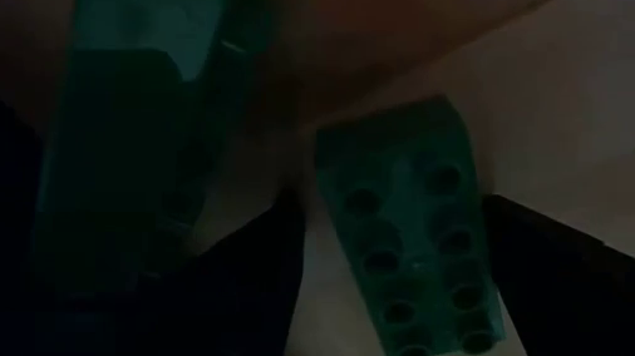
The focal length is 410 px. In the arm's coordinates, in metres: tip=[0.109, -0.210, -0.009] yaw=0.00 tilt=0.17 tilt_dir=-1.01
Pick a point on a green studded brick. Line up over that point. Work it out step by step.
Green studded brick: at (413, 226)
Where the gripper would land: (396, 211)
Gap right in the picture ≈ 0.000 m
Gap up in the picture ≈ 0.010 m (measured in the arm's xy plane; from this camera angle, the point appears below the landing spot)
Picture right, in the arm's axes = (cos(yaw), sin(yaw)) = (cos(0.00), sin(0.00)) = (1.000, 0.000)
Picture up, in the arm's axes = (-sin(yaw), cos(yaw)) = (0.000, 1.000)
Move = gap right * picture right + gap up * picture up = 0.000 * (1.000, 0.000) + 0.010 * (0.000, 1.000) = (0.000, 0.010) m
New position = tip + move = (0.109, -0.210) + (0.000, 0.010) = (0.109, -0.200) m
Distance to move = sqrt(0.000^2 + 0.010^2) = 0.010 m
Lined up before the move (within 0.02 m)? 0.010 < 0.02, so yes
